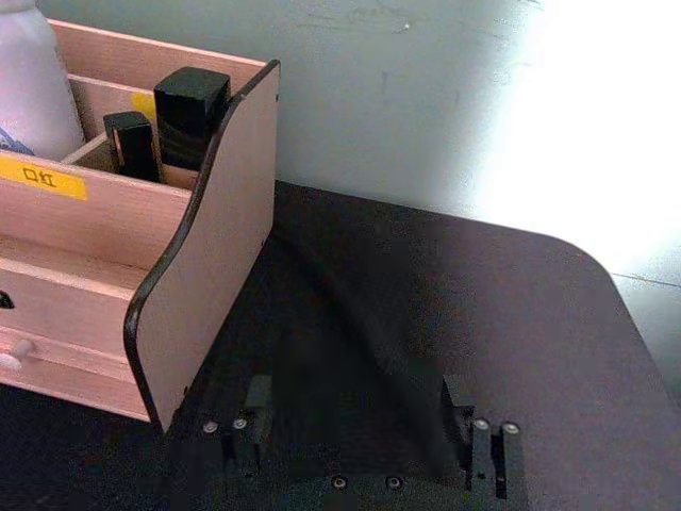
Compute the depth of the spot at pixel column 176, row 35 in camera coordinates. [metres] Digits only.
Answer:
0.354
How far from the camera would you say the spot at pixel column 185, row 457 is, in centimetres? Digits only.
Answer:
21.3
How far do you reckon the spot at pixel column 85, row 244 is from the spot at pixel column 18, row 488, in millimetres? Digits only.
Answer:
124
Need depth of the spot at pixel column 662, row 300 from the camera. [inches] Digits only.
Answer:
18.4
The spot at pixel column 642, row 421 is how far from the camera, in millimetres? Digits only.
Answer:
266
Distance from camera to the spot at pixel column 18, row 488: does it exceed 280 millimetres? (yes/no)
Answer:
No.
